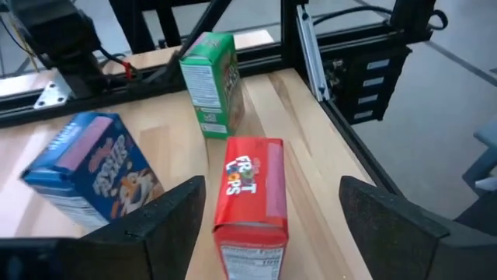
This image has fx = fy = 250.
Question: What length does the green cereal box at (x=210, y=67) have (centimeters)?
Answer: 13

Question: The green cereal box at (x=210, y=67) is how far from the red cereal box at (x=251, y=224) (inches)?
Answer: 7

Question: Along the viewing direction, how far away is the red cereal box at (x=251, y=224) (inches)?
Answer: 5

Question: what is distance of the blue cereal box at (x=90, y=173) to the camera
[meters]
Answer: 0.19

